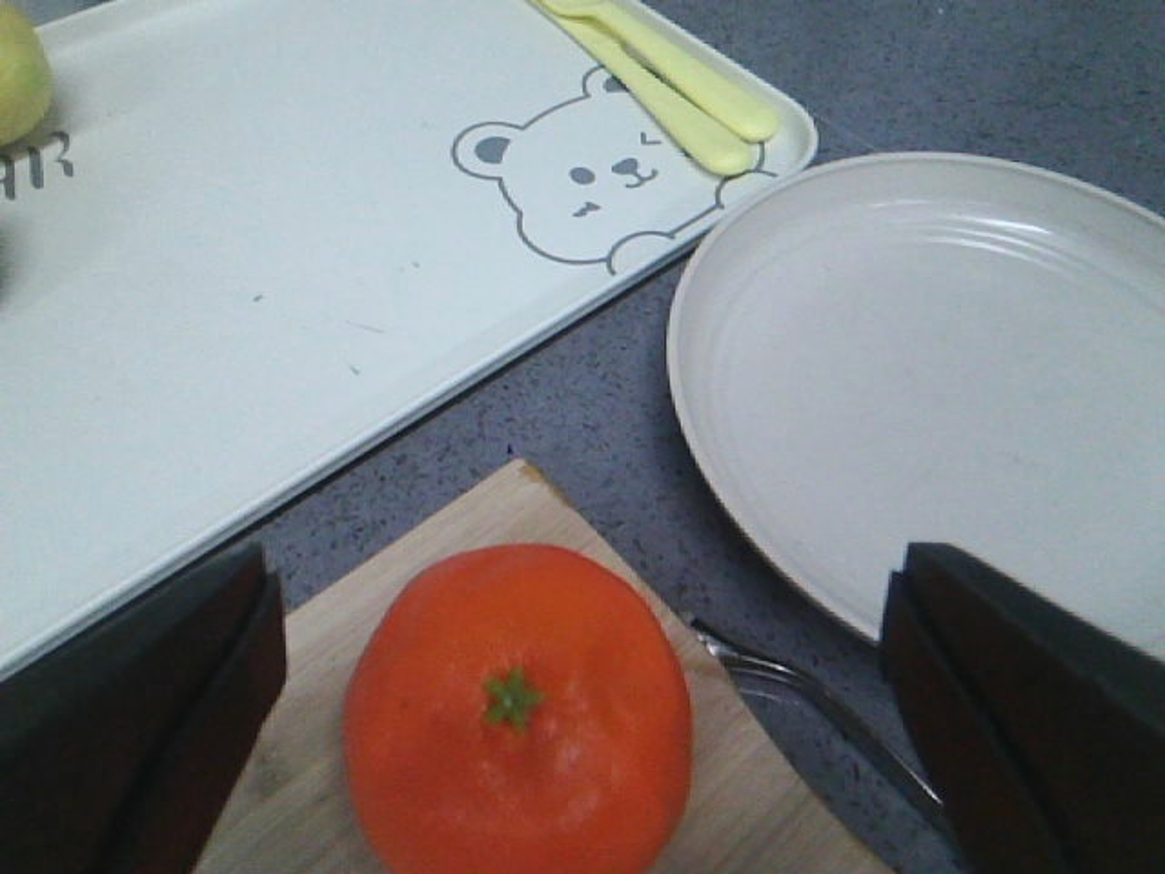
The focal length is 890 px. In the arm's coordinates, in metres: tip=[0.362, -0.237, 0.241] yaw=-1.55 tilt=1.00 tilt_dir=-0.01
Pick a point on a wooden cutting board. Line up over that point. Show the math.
Wooden cutting board: pixel (754, 820)
Spot straight below the gripper: (555, 763)
Gap right in the image ≈ 0.047 m
Gap up in the image ≈ 0.003 m
Image right, in the arm's axes = (cos(yaw), sin(yaw)) = (cos(-1.55), sin(-1.55)) = (0.021, -1.000)
Image up, in the arm's axes = (-sin(yaw), cos(yaw)) = (1.000, 0.021)
Move = gap right * image right + gap up * image up = 0.047 * (0.021, -1.000) + 0.003 * (1.000, 0.021) = (0.004, -0.047) m
New position = tip + move = (0.362, -0.237) + (0.004, -0.047) = (0.366, -0.284) m
Length of the move = sqrt(0.004^2 + (-0.047)^2) = 0.047 m
Lined up already (within 0.02 m)? 0.047 >= 0.02, so no
